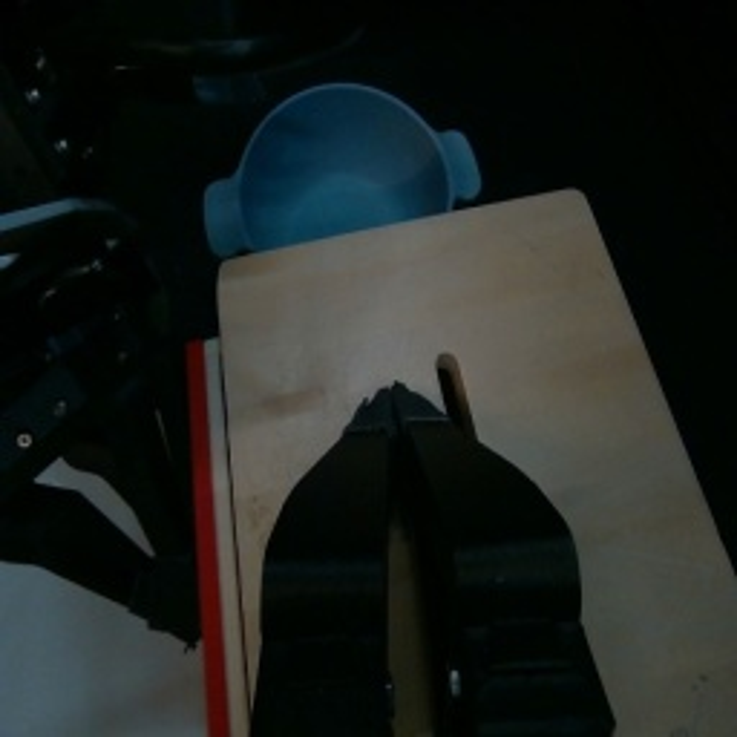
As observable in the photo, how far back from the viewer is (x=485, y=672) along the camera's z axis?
0.223 ft

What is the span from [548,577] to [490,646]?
0.012 meters

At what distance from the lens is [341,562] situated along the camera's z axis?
72mm

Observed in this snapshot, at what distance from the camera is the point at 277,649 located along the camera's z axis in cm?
7.1

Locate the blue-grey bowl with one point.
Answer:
[341, 159]

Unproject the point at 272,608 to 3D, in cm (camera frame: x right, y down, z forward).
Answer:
(-1.5, 2.8, 7.1)

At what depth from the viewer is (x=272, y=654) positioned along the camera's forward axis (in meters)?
0.070

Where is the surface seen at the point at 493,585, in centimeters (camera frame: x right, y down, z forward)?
(2.0, 2.6, 7.1)

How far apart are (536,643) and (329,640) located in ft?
0.107

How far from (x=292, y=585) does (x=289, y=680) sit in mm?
10

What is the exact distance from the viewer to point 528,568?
0.072m

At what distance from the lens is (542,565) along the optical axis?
72 mm

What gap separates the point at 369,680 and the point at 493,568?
23mm

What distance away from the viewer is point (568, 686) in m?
0.066

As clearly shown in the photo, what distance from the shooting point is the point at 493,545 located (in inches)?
2.89
